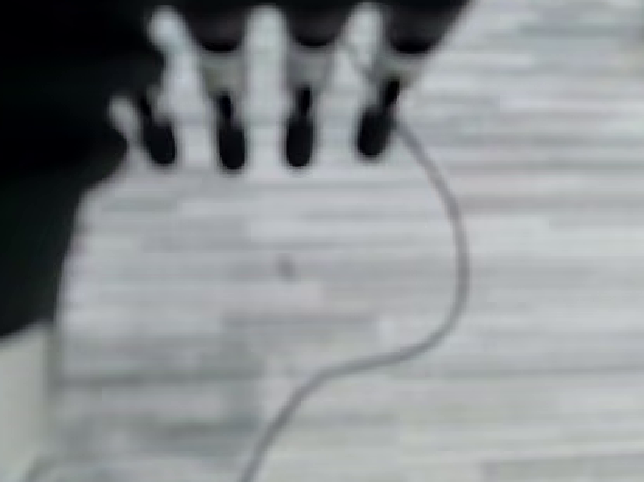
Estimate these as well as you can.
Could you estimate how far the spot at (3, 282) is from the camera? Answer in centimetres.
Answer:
15.3 centimetres
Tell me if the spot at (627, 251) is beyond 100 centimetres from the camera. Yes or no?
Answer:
no
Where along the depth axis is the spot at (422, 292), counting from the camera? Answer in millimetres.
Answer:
694 millimetres
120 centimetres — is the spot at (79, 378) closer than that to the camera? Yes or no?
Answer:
yes
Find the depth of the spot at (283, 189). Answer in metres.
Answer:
0.745 metres
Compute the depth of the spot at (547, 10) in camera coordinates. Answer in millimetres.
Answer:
1037 millimetres
